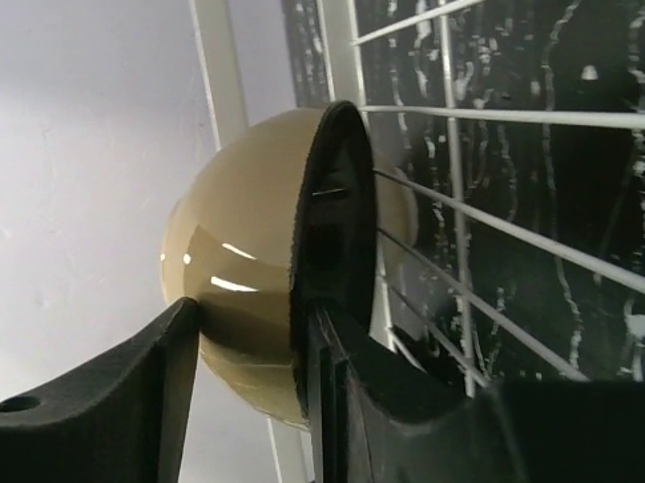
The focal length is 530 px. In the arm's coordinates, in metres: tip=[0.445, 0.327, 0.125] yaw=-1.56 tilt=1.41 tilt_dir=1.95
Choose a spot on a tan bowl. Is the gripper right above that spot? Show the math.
Tan bowl: pixel (241, 256)
Where the gripper would land: (603, 247)
Error right in the image ≈ -0.012 m
Error up in the image ≈ 0.012 m
Image right, in the arm's axes = (cos(yaw), sin(yaw)) = (cos(-1.56), sin(-1.56)) = (0.011, -1.000)
Image up, in the arm's axes = (-sin(yaw), cos(yaw)) = (1.000, 0.011)
Move = error right × image right + error up × image up = -0.012 × (0.011, -1.000) + 0.012 × (1.000, 0.011) = (0.012, 0.012) m
Target = tip + move = (0.445, 0.327) + (0.012, 0.012) = (0.457, 0.339) m
Distance to move = √(0.012² + 0.012²) = 0.017 m
Lined up (within 0.02 m)? 0.017 < 0.02, so yes
